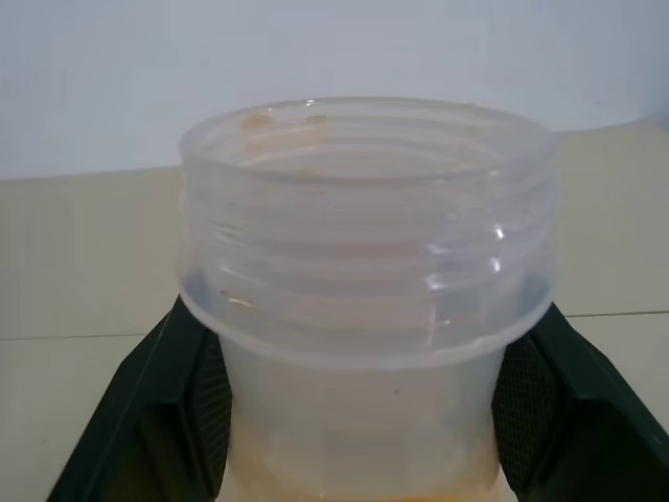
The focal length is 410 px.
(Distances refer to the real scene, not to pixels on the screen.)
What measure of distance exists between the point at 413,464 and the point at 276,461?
0.023 meters

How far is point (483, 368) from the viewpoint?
2.63 inches

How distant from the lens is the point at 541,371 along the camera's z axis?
6.2 cm

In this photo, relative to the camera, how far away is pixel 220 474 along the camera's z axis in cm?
6.7

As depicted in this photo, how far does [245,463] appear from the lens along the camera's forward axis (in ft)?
0.241

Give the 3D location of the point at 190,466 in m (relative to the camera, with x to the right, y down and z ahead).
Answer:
(-0.021, 0.033, 0.061)

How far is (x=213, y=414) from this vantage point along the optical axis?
0.211 feet

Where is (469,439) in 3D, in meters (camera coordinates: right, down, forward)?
(0.024, 0.032, 0.070)

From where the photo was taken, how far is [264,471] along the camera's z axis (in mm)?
73

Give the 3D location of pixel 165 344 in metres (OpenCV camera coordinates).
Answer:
(-0.026, 0.015, 0.064)

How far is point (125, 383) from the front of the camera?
0.059 m

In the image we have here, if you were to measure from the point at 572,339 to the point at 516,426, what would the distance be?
0.017 m

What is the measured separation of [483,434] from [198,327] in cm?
5.2

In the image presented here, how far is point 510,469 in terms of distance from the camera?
0.068 meters

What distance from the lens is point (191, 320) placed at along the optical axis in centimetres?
6.8
